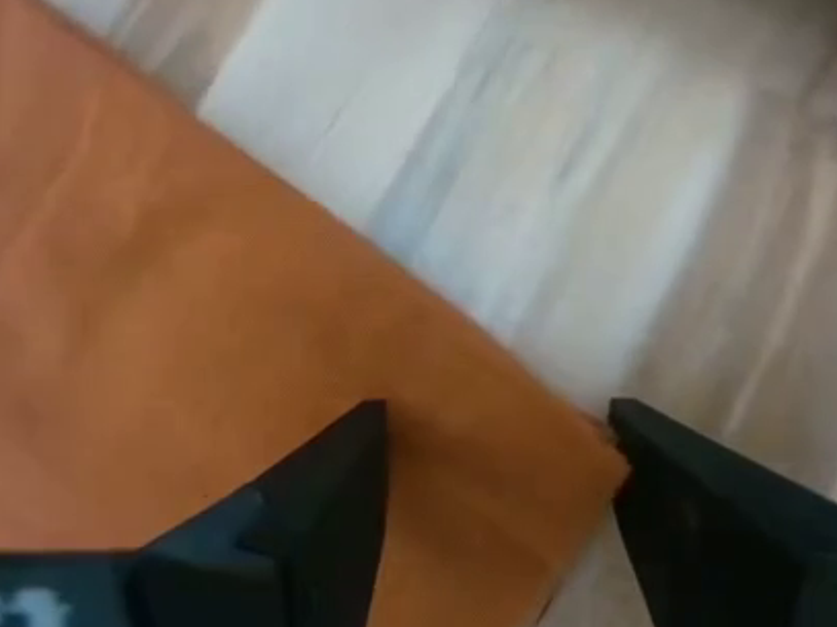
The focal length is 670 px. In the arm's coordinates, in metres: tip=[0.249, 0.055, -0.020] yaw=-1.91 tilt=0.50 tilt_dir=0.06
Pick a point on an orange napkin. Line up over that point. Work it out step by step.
Orange napkin: pixel (91, 329)
Spot straight below the gripper: (504, 431)
Error right in the image ≈ -0.072 m
Error up in the image ≈ 0.018 m
Image right, in the arm's axes = (cos(yaw), sin(yaw)) = (cos(-1.91), sin(-1.91)) = (-0.333, -0.943)
Image up, in the arm's axes = (-sin(yaw), cos(yaw)) = (0.943, -0.333)
Move = error right * image right + error up * image up = -0.072 * (-0.333, -0.943) + 0.018 * (0.943, -0.333) = (0.041, 0.062) m
Target = tip + move = (0.249, 0.055) + (0.041, 0.062) = (0.290, 0.117) m
Length of the move = sqrt(0.041^2 + 0.062^2) = 0.074 m
Lined up before the move (within 0.02 m)? 0.074 >= 0.02, so no
